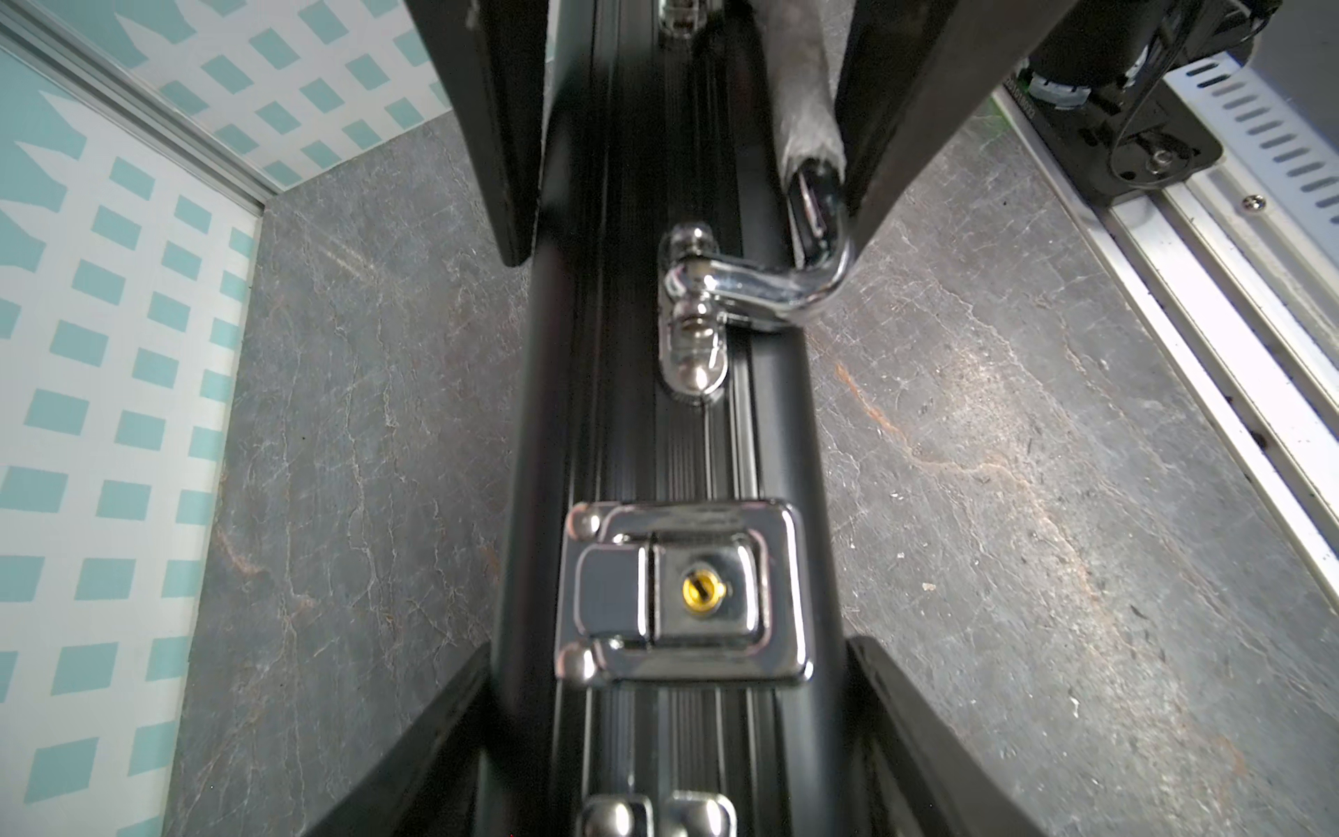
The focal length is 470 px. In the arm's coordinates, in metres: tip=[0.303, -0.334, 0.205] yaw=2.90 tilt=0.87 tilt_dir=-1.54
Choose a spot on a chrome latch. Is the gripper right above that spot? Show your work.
Chrome latch: pixel (685, 579)
Spot straight below the gripper: (677, 670)
Error right in the image ≈ 0.010 m
Error up in the image ≈ 0.016 m
Image right, in the arm's axes = (cos(yaw), sin(yaw)) = (cos(2.90), sin(2.90)) = (-0.971, 0.239)
Image up, in the arm's axes = (-sin(yaw), cos(yaw)) = (-0.239, -0.971)
Move = error right · image right + error up · image up = 0.010 · (-0.971, 0.239) + 0.016 · (-0.239, -0.971) = (-0.014, -0.013) m
New position = tip + move = (0.303, -0.334) + (-0.014, -0.013) = (0.289, -0.347) m
Distance to move = √((-0.014)² + (-0.013)²) = 0.019 m
Lined up (within 0.02 m)? 0.019 < 0.02, so yes
